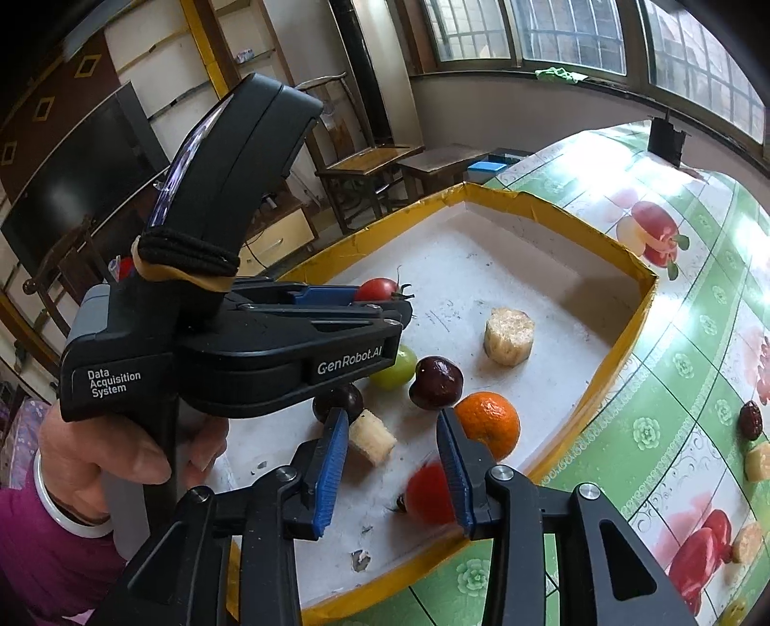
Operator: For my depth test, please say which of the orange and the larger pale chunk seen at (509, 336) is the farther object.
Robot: the larger pale chunk
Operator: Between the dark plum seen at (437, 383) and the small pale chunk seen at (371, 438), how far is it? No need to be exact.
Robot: 4 cm
